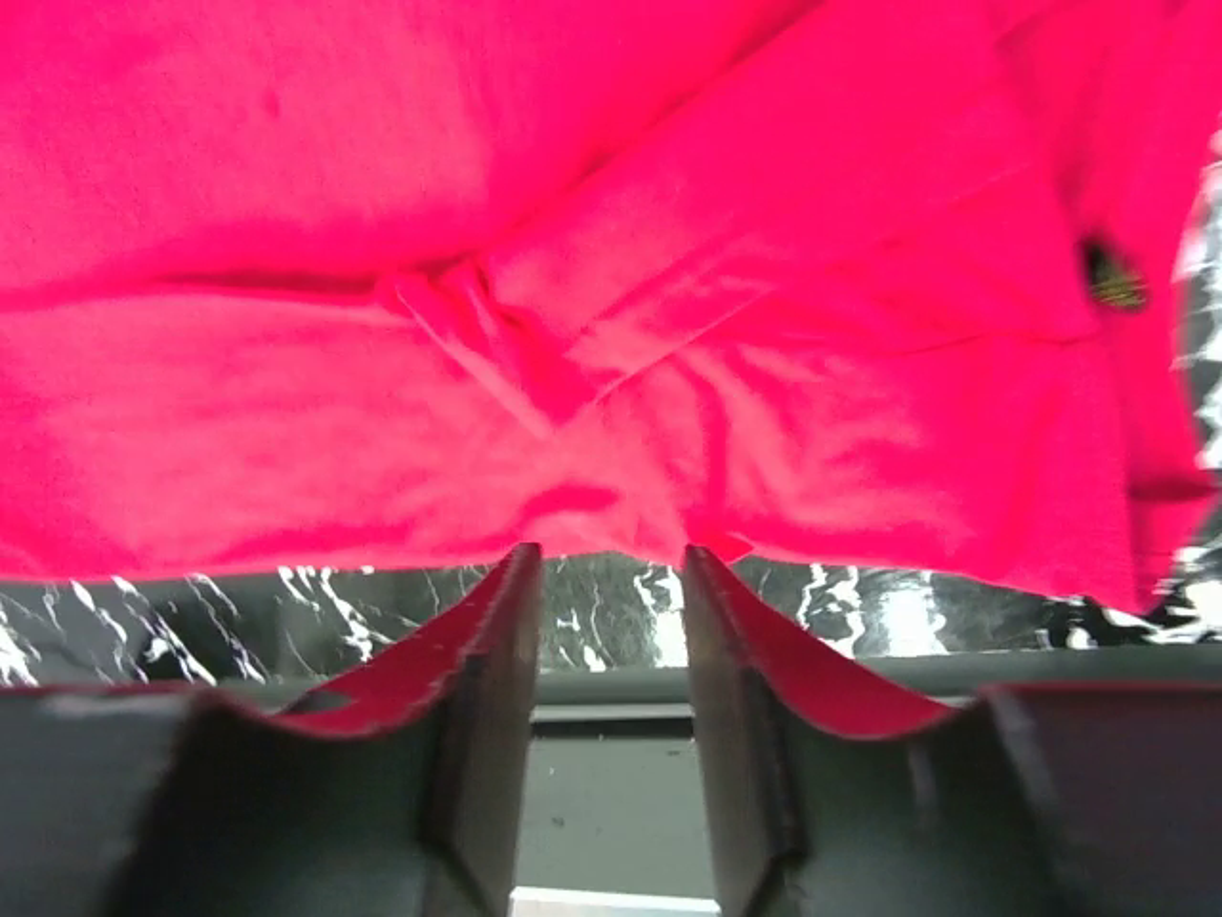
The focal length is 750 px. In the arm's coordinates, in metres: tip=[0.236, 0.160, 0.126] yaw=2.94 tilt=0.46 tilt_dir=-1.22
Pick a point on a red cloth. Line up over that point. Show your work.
Red cloth: at (392, 285)
Where the gripper would land: (698, 373)
Offset right in the picture ≈ -0.099 m
Offset up in the picture ≈ 0.027 m
Picture right, in the arm's axes = (cos(yaw), sin(yaw)) = (cos(2.94), sin(2.94)) = (-0.980, 0.200)
Picture up, in the arm's axes = (-sin(yaw), cos(yaw)) = (-0.200, -0.980)
Move = offset right * picture right + offset up * picture up = -0.099 * (-0.980, 0.200) + 0.027 * (-0.200, -0.980) = (0.092, -0.046) m
Goal = tip + move = (0.236, 0.160) + (0.092, -0.046) = (0.328, 0.114) m
Length of the move = sqrt(0.092^2 + (-0.046)^2) = 0.103 m
Lined up to begin with (within 0.02 m)? 0.103 >= 0.02, so no
